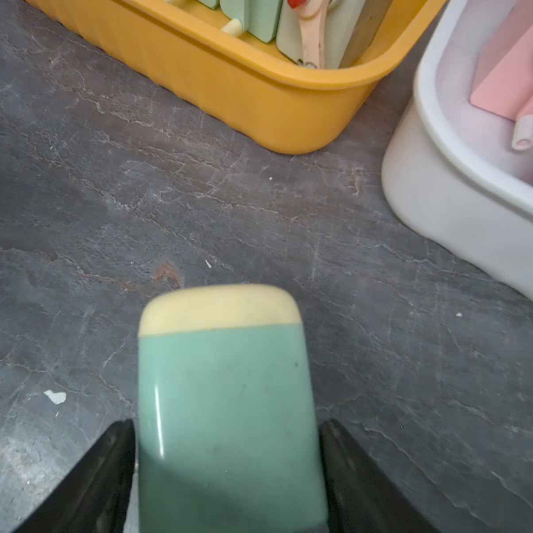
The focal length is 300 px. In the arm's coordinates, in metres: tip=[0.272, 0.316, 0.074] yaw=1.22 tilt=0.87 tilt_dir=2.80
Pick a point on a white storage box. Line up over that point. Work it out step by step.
White storage box: pixel (457, 193)
Spot straight below the gripper: (226, 435)
Gap right in the image ≈ 0.106 m
Gap up in the image ≈ 0.093 m
Image right, in the arm's axes = (cos(yaw), sin(yaw)) = (cos(1.22), sin(1.22)) = (0.344, 0.939)
Image up, in the arm's axes = (-sin(yaw), cos(yaw)) = (-0.939, 0.344)
Move = gap right × image right + gap up × image up = 0.106 × (0.344, 0.939) + 0.093 × (-0.939, 0.344) = (-0.051, 0.132) m
Goal = tip + move = (0.272, 0.316) + (-0.051, 0.132) = (0.221, 0.448) m
Distance to move = √((-0.051)² + 0.132²) = 0.142 m
Lined up already (within 0.02 m)? 0.142 ≥ 0.02, so no
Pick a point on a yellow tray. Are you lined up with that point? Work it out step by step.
Yellow tray: pixel (291, 106)
Spot straight below the gripper: (226, 435)
Gap right in the image ≈ 0.033 m
Gap up in the image ≈ 0.144 m
Image right, in the arm's axes = (cos(yaw), sin(yaw)) = (cos(1.22), sin(1.22)) = (0.344, 0.939)
Image up, in the arm's axes = (-sin(yaw), cos(yaw)) = (-0.939, 0.344)
Move = gap right × image right + gap up × image up = 0.033 × (0.344, 0.939) + 0.144 × (-0.939, 0.344) = (-0.124, 0.081) m
Goal = tip + move = (0.272, 0.316) + (-0.124, 0.081) = (0.148, 0.397) m
Distance to move = √((-0.124)² + 0.081²) = 0.148 m
Lined up (within 0.02 m)? 0.148 ≥ 0.02, so no
